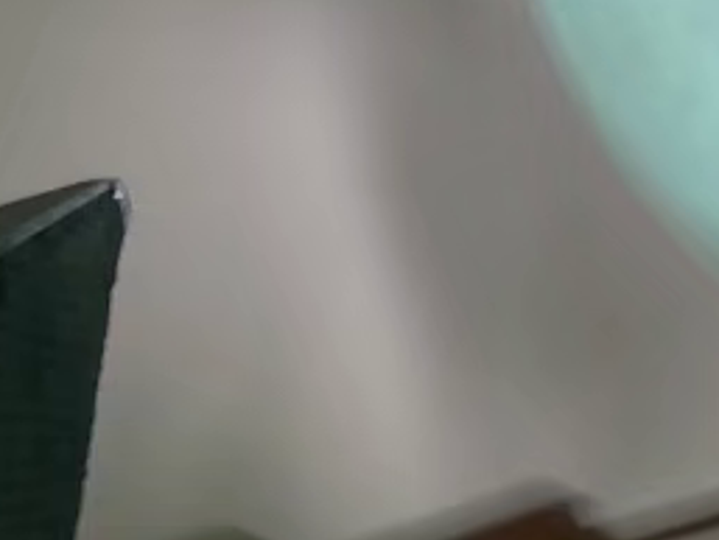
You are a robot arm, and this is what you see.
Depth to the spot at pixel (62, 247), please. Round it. About 9 centimeters.
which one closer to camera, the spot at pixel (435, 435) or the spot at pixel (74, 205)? The spot at pixel (74, 205).
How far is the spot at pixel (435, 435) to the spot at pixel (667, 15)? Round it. About 13 centimeters.
